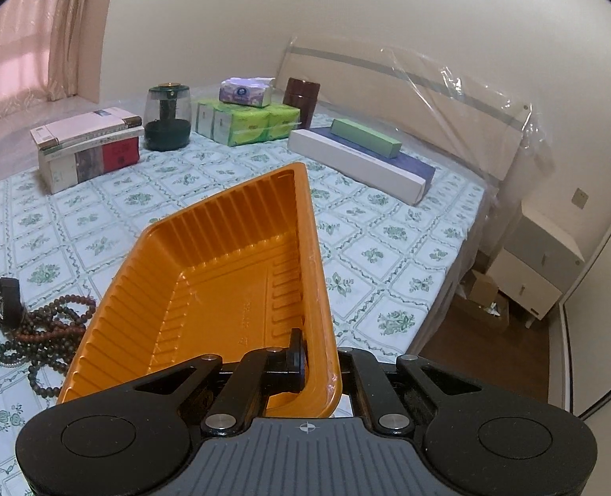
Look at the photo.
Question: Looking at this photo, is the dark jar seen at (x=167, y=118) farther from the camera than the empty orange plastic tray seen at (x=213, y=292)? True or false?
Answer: True

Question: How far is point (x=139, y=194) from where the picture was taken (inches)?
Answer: 17.8

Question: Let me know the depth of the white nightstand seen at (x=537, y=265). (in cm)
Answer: 103.3

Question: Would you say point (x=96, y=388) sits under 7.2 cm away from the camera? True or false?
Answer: False

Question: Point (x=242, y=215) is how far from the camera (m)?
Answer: 0.281

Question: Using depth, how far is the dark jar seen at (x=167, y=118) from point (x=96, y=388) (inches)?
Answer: 25.2

